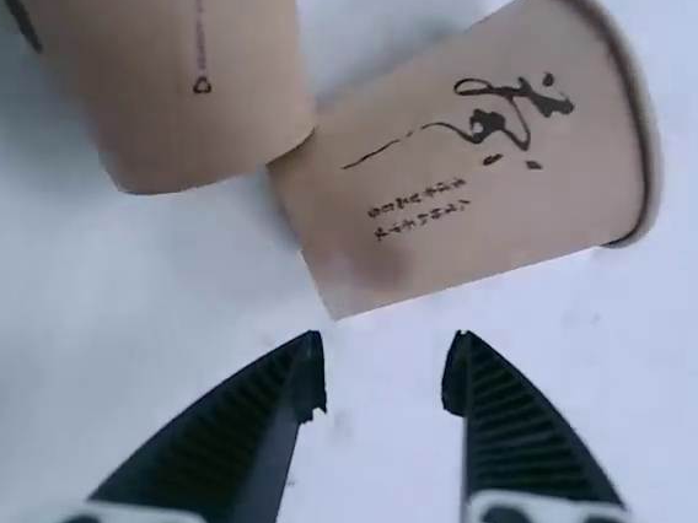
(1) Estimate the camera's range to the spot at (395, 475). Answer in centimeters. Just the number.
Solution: 24.6
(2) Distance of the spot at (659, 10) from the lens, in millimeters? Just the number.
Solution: 219
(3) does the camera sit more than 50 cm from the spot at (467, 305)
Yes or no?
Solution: no
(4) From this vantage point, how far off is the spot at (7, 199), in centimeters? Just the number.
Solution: 15.6
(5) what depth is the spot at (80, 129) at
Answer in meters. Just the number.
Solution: 0.159
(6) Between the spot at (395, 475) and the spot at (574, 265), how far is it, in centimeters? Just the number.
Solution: 12.0
